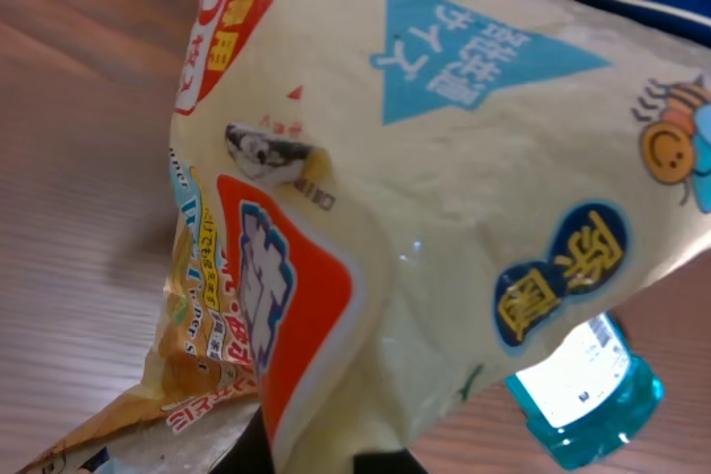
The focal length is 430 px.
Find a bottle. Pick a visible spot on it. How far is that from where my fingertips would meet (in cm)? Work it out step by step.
Where the fingertips would meet: at (309, 388), depth ~ 9.5 cm
Bottle: at (590, 394), depth ~ 24.1 cm
Ahead = object depth - fingertip depth = 24.1 - 9.5 = 14.6 cm
Right of the fingertips ~ 15.9 cm
Down from the fingertips ~ 5.6 cm
Total distance = sqrt(ahead**2 + right**2 + down**2) = sqrt(14.6**2 + 15.9**2 + 5.6**2) = 22.3 cm
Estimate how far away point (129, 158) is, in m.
0.194
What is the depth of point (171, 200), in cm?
20.1
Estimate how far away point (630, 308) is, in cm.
27.3
